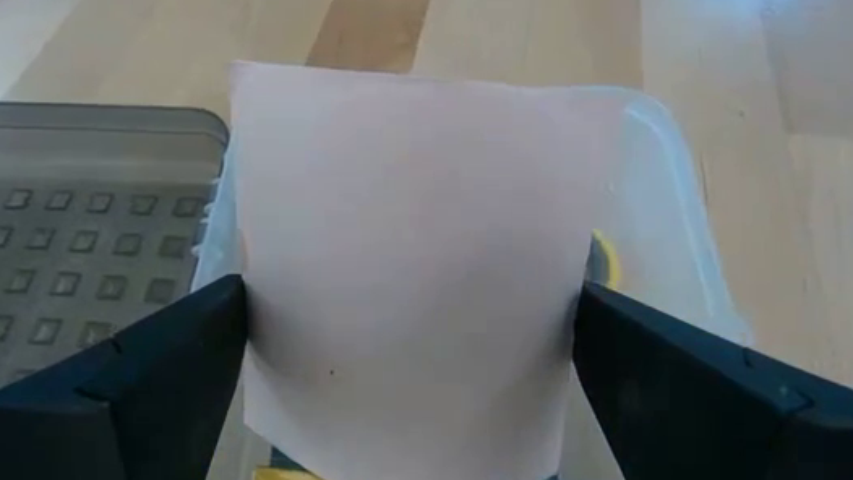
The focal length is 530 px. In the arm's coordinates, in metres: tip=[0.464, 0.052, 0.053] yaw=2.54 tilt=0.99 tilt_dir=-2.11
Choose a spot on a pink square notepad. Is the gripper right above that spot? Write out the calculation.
Pink square notepad: pixel (404, 268)
Going straight down, the gripper lands at: (410, 305)
Gap right in the picture ≈ 0.000 m
Gap up in the picture ≈ -0.005 m (as if seen from straight overhead; perspective puts the point's pixel above the landing spot)
Picture right, in the arm's axes = (cos(yaw), sin(yaw)) = (cos(2.54), sin(2.54)) = (-0.824, 0.566)
Picture up, in the arm's axes = (-sin(yaw), cos(yaw)) = (-0.566, -0.824)
Move = gap right × picture right + gap up × picture up = 0.000 × (-0.824, 0.566) + (-0.005) × (-0.566, -0.824) = (0.003, 0.004) m
Target = tip + move = (0.464, 0.052) + (0.003, 0.004) = (0.467, 0.056) m
Distance to move = √(0.003² + 0.004²) = 0.005 m
Lined up (within 0.02 m)? 0.005 < 0.02, so yes
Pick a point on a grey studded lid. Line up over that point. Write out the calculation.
Grey studded lid: pixel (31, 242)
Going straight down, the gripper lands at: (410, 305)
Gap right in the picture ≈ -0.139 m
Gap up in the picture ≈ 0.057 m
Picture right, in the arm's axes = (cos(yaw), sin(yaw)) = (cos(2.54), sin(2.54)) = (-0.824, 0.566)
Picture up, in the arm's axes = (-sin(yaw), cos(yaw)) = (-0.566, -0.824)
Move = gap right × picture right + gap up × picture up = -0.139 × (-0.824, 0.566) + 0.057 × (-0.566, -0.824) = (0.082, -0.126) m
Target = tip + move = (0.464, 0.052) + (0.082, -0.126) = (0.546, -0.074) m
Distance to move = √(0.082² + (-0.126)²) = 0.150 m
Lined up to begin with (within 0.02 m)? 0.150 ≥ 0.02, so no
